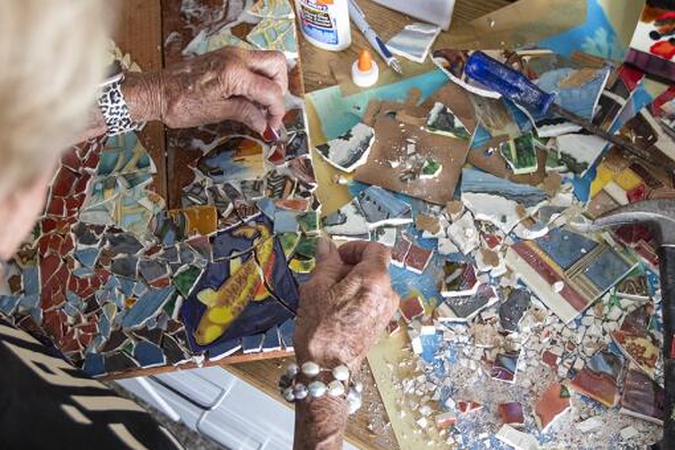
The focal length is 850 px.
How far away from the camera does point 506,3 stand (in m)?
1.37

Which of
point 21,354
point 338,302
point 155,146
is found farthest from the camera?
point 155,146

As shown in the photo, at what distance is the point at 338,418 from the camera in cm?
101

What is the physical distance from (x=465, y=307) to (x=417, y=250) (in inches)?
4.0

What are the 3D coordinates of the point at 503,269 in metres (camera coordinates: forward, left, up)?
(1.14, -0.22, -0.06)

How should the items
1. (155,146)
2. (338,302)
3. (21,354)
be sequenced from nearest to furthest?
(21,354), (338,302), (155,146)

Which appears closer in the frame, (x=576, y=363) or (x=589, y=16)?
(x=576, y=363)

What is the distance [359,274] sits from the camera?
1025 mm

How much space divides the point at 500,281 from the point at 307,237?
0.86 feet

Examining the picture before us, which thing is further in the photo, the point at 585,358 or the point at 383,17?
the point at 383,17

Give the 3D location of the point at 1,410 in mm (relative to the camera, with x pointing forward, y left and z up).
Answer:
(624, 251, -139)

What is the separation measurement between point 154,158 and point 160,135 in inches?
1.5

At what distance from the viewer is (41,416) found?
25.8 inches

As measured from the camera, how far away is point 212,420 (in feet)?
5.12

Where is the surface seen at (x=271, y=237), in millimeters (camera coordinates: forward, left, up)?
(1143, 88, -18)

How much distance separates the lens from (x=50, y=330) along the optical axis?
3.65 ft

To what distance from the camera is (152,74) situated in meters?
1.20

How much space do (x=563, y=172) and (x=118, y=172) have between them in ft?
2.05

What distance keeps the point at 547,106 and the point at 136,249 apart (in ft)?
2.00

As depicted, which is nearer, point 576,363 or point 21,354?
point 21,354

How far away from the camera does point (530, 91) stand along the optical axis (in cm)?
124

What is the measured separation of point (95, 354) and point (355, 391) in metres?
0.34

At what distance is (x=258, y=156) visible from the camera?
1201mm
